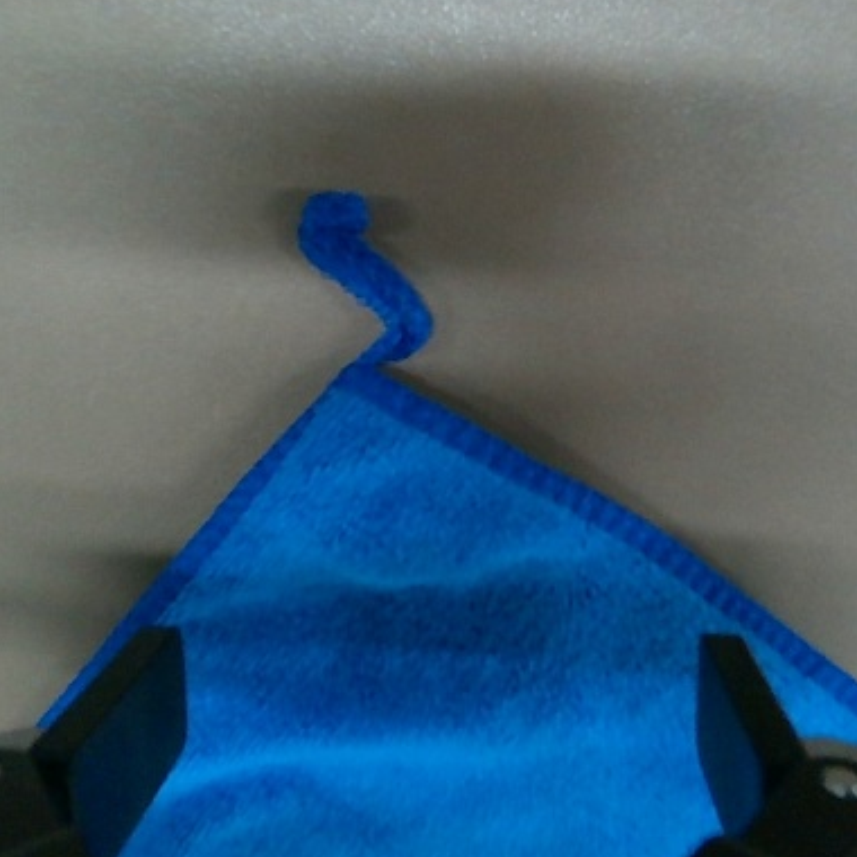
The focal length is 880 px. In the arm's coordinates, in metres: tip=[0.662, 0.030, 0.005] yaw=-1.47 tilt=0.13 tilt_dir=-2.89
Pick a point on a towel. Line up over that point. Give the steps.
Towel: pixel (443, 637)
Spot straight below the gripper: (449, 648)
Gap right in the picture ≈ -0.001 m
Gap up in the picture ≈ 0.002 m
Picture right, in the arm's axes = (cos(yaw), sin(yaw)) = (cos(-1.47), sin(-1.47)) = (0.101, -0.995)
Picture up, in the arm's axes = (-sin(yaw), cos(yaw)) = (0.995, 0.101)
Move = gap right · picture right + gap up · picture up = -0.001 · (0.101, -0.995) + 0.002 · (0.995, 0.101) = (0.002, 0.001) m
Goal = tip + move = (0.662, 0.030) + (0.002, 0.001) = (0.664, 0.031) m
Length of the move = √(0.002² + 0.001²) = 0.002 m
Lined up before moving (within 0.02 m)? 0.002 < 0.02, so yes
